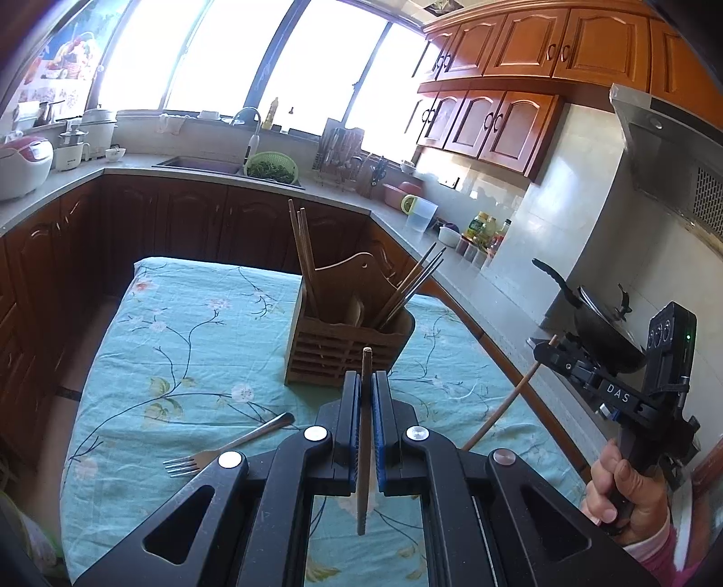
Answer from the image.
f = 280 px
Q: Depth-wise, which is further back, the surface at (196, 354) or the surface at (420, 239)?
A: the surface at (420, 239)
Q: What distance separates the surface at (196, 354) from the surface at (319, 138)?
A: 167.6 centimetres
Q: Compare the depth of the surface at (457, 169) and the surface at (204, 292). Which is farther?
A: the surface at (457, 169)
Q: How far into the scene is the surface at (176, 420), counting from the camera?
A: 26.8 centimetres
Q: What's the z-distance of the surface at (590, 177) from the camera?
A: 69.4 centimetres
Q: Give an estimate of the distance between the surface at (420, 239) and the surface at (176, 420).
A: 117.3 centimetres
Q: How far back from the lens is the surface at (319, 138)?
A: 160.2 centimetres
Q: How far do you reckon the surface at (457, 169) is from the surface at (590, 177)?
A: 104.2 centimetres
